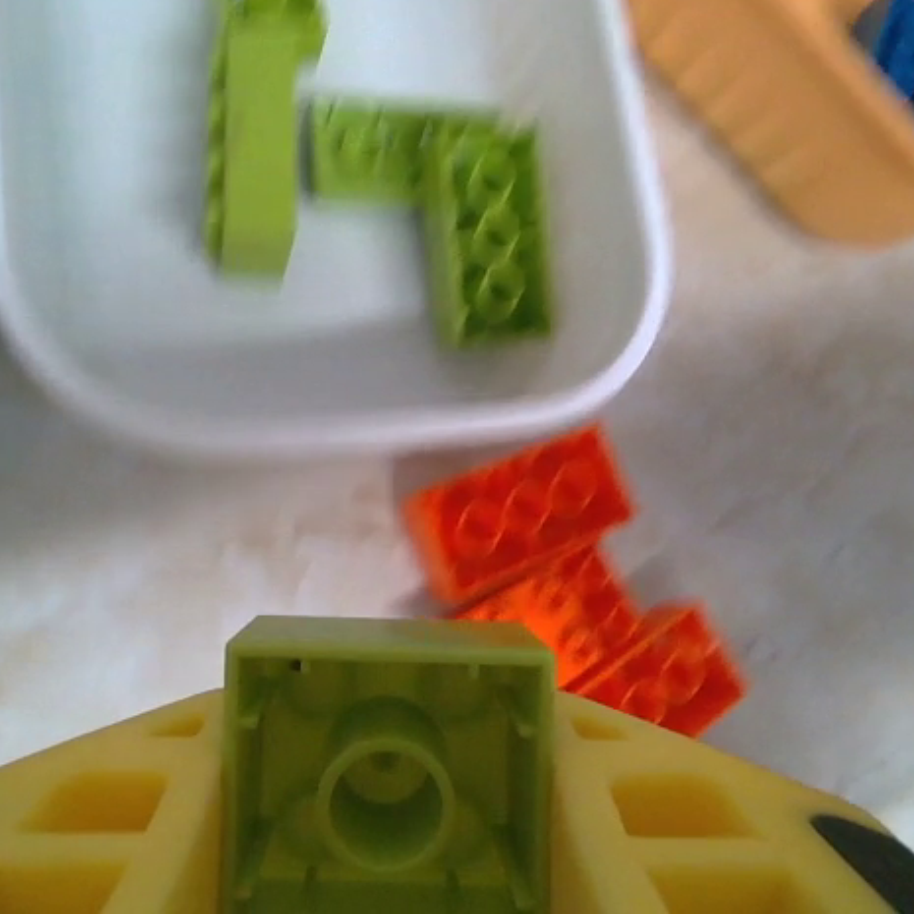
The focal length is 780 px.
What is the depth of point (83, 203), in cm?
22.6
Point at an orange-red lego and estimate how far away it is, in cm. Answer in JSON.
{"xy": [517, 512], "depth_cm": 22.5}
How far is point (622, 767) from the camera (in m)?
0.072
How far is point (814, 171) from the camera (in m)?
0.268
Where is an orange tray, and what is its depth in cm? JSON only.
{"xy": [753, 48], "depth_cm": 24.9}
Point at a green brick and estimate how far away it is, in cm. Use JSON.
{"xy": [386, 742], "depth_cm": 7.2}
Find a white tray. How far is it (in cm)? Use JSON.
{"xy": [189, 362], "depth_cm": 22.6}
